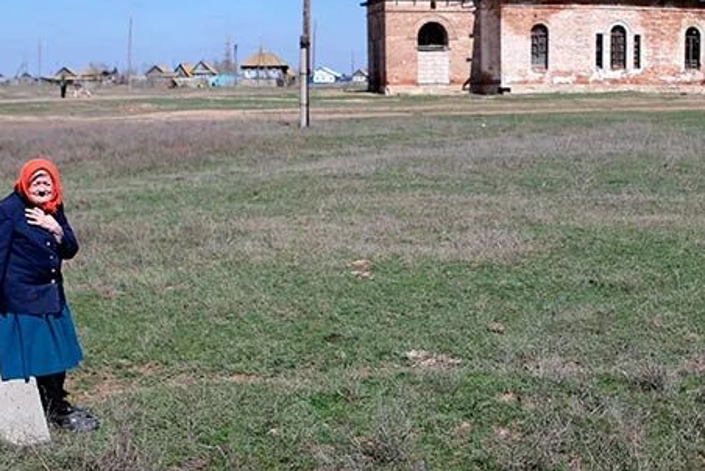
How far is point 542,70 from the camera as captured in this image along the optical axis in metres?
47.5

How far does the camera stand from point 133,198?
1407 cm

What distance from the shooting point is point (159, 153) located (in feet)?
65.2

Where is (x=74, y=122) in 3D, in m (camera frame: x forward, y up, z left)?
(30.88, 3.33, 8.05)

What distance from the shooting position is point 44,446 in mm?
4875

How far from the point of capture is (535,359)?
19.6 ft

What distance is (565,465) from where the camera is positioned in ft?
14.6

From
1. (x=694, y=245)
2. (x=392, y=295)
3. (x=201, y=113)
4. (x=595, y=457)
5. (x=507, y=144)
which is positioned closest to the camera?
(x=595, y=457)

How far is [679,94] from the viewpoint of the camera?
48.0 metres

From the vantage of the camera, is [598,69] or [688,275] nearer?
[688,275]

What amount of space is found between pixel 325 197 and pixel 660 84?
3919 centimetres

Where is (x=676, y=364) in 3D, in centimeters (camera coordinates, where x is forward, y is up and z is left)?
(580, -75, -187)

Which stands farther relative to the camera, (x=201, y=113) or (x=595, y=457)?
(x=201, y=113)

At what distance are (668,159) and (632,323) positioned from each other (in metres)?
11.4

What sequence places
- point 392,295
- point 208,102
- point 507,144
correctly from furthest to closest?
point 208,102 → point 507,144 → point 392,295

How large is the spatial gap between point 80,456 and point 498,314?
3.26 meters

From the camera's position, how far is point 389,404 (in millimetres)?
5271

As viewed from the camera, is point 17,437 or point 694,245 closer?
point 17,437

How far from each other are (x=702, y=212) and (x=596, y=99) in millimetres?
33703

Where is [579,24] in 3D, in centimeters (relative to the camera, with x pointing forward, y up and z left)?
(4723, 998, -1071)

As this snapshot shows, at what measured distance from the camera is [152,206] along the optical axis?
43.3 feet

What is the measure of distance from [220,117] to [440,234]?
913 inches

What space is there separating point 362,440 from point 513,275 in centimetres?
382
